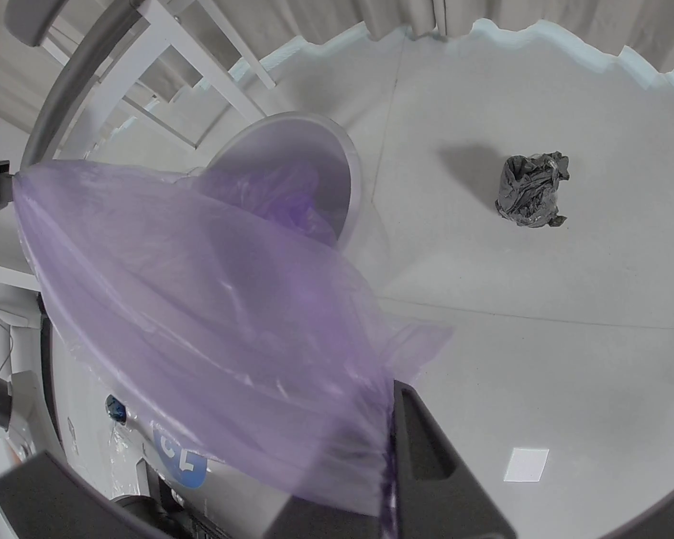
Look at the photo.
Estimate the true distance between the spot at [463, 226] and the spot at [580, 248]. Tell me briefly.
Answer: The spot at [463, 226] and the spot at [580, 248] sit about 8.3 in from each other.
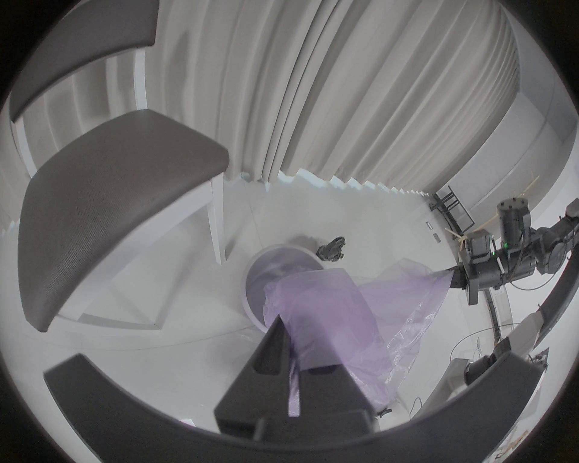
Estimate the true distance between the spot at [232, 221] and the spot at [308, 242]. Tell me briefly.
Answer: The spot at [232, 221] and the spot at [308, 242] sit about 14.3 in from each other.
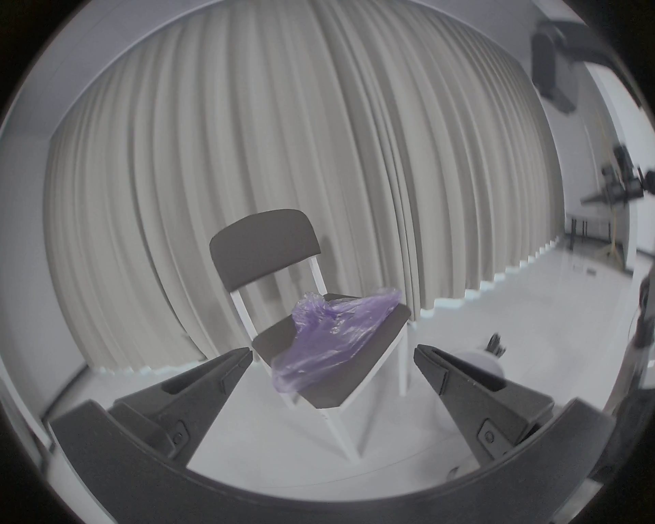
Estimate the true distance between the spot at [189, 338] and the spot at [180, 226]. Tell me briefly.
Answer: The spot at [189, 338] and the spot at [180, 226] sit about 29.7 in from each other.
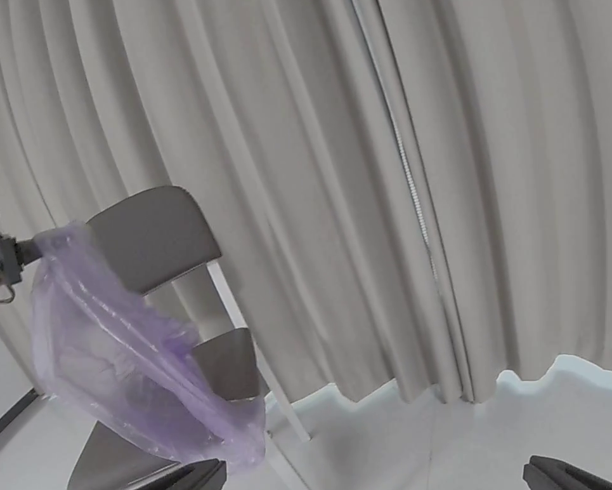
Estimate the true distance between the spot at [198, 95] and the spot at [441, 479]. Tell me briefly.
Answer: The spot at [198, 95] and the spot at [441, 479] sit about 45.8 in from each other.
